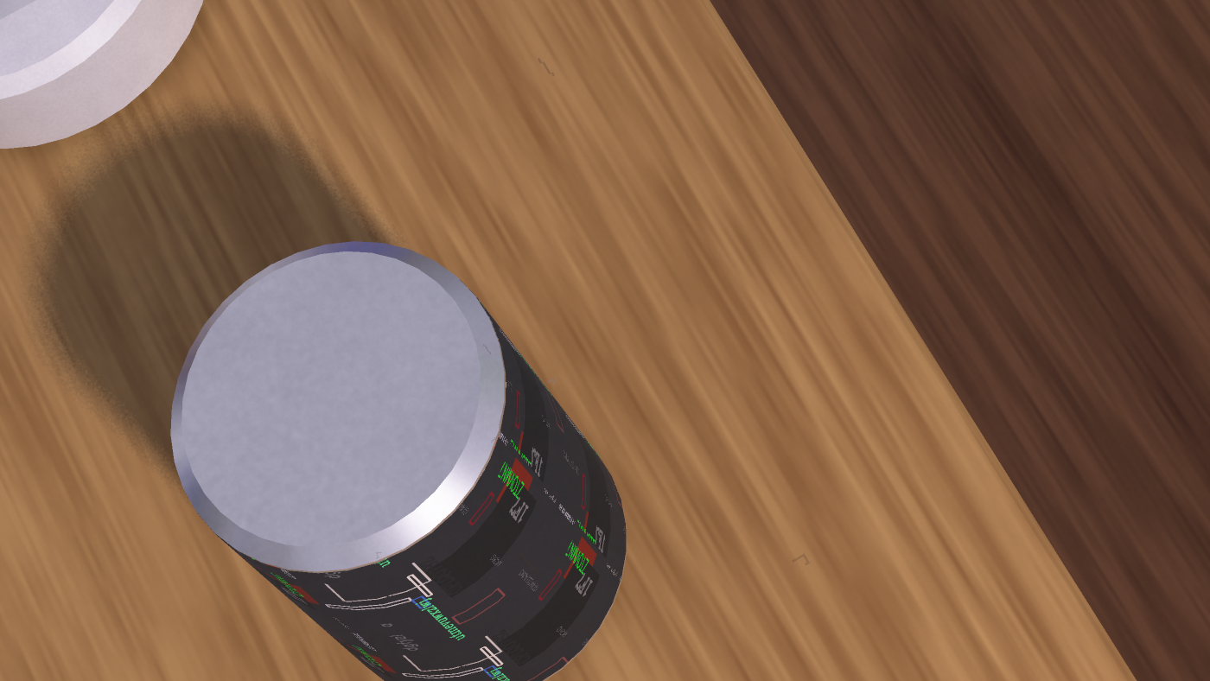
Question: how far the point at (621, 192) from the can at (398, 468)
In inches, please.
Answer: 6.1 in

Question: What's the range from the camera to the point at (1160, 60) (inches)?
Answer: 59.5 in

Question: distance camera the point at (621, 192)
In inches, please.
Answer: 33.2 in

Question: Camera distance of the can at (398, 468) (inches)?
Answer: 27.9 in

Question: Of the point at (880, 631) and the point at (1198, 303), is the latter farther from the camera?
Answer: Yes

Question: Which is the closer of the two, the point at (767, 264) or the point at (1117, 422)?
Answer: The point at (767, 264)

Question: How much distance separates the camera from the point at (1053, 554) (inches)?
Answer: 30.8 in

